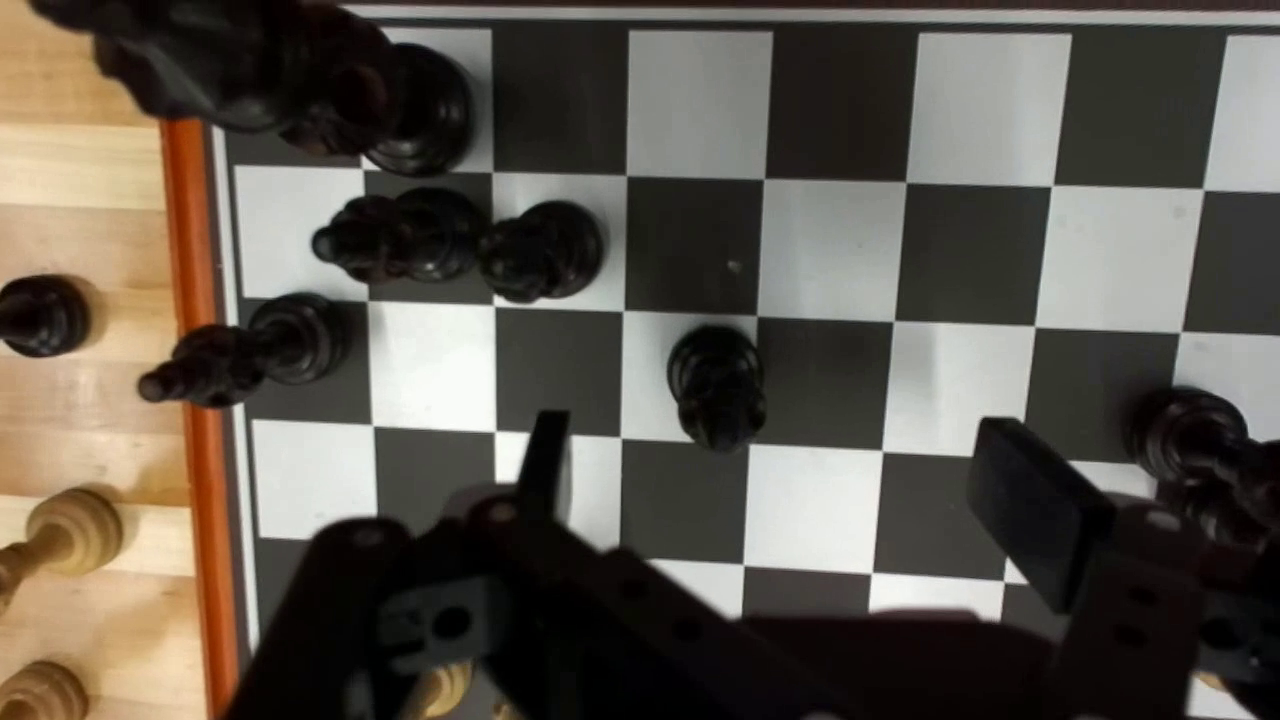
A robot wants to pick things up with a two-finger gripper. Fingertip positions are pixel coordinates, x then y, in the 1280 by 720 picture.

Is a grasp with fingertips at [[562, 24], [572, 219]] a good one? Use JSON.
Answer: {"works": false, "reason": "finger_hits_object"}

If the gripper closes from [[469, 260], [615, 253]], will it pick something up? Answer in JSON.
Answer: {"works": true}

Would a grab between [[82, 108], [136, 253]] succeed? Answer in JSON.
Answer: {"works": false, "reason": "misses"}

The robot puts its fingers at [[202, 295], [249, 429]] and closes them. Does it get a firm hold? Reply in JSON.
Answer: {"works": true}

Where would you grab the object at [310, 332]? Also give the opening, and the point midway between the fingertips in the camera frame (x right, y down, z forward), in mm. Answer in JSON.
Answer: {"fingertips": [[212, 296], [254, 424]], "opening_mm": 35, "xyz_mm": [-108, 0, 194]}

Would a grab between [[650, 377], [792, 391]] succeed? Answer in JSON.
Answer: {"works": true}

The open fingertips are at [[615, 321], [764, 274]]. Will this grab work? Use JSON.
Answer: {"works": false, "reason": "misses"}

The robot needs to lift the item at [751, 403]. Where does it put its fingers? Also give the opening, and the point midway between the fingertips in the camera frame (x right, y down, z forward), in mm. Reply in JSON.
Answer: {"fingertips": [[639, 397], [803, 379]], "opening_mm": 44, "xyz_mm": [21, 7, 195]}

